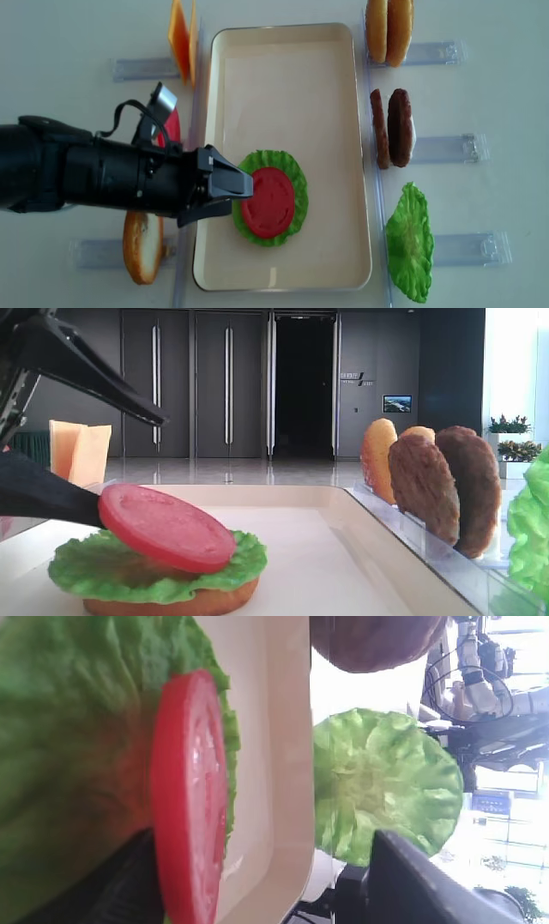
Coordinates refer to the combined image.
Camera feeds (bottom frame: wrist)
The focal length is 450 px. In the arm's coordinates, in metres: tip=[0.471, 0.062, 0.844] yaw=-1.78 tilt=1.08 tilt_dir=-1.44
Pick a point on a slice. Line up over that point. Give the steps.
Slice: pixel (191, 818)
Going straight down, the gripper lands at: (135, 826)
Error right in the image ≈ -0.026 m, after correcting for the viewing angle (in raw pixels, the point is right of the landing spot)
Error up in the image ≈ 0.013 m
Image right, in the arm's axes = (cos(yaw), sin(yaw)) = (cos(-1.78), sin(-1.78)) = (-0.208, -0.978)
Image up, in the arm's axes = (-sin(yaw), cos(yaw)) = (0.978, -0.208)
Move = error right · image right + error up · image up = -0.026 · (-0.208, -0.978) + 0.013 · (0.978, -0.208) = (0.018, 0.023) m
New position = tip + move = (0.471, 0.062) + (0.018, 0.023) = (0.489, 0.085) m
Distance to move = √(0.018² + 0.023²) = 0.029 m
Lined up before the move (within 0.02 m)? 0.029 ≥ 0.02, so no
